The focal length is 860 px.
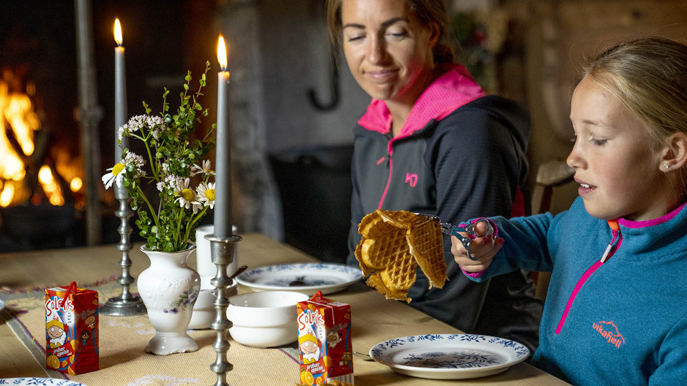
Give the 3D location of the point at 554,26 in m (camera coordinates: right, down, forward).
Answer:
(1.13, -0.89, 4.63)

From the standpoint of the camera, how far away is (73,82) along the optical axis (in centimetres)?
397

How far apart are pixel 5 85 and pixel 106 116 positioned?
1.50 feet

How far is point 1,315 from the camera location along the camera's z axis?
1.60 metres

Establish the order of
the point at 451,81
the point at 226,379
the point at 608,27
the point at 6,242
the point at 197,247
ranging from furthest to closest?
the point at 608,27 > the point at 6,242 > the point at 451,81 > the point at 197,247 > the point at 226,379

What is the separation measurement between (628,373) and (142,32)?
3279mm

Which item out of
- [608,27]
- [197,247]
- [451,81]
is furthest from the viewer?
[608,27]

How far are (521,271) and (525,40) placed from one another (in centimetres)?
288

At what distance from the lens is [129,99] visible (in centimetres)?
405

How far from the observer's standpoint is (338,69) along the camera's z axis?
4171 millimetres

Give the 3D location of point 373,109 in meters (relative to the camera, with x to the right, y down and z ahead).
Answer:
(0.08, -0.21, 2.21)

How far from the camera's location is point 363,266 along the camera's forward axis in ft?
4.24

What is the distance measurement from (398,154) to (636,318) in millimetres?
893

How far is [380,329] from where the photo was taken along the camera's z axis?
1.48 m

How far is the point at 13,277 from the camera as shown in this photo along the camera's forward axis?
75.8 inches

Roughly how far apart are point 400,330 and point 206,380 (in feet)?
1.27

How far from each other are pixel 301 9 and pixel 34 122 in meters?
1.34

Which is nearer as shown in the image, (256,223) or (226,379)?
(226,379)

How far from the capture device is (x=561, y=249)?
1.55 m

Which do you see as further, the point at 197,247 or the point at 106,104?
the point at 106,104

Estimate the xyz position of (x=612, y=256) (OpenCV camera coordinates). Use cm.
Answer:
(42, 10, 137)

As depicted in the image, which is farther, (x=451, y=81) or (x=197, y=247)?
(x=451, y=81)

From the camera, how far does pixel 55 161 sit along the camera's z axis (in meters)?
3.98
